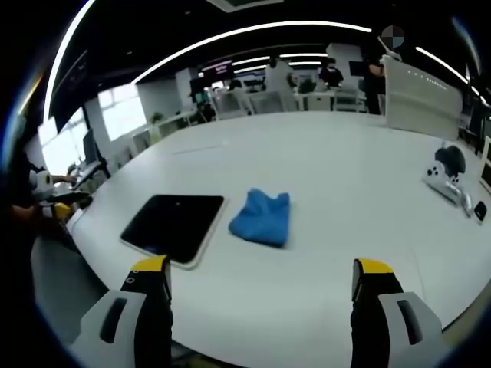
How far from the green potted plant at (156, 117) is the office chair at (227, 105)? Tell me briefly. 2.896 metres
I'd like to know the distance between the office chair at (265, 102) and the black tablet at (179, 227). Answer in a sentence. That's roughly 1.748 metres.
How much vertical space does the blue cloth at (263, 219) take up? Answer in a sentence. It's 0.021 metres tall.
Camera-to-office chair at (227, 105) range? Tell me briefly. Approximately 2.049 metres.
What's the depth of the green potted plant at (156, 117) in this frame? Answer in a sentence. I'd say 3.595 metres.
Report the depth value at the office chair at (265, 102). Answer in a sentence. Its depth is about 1.647 metres.
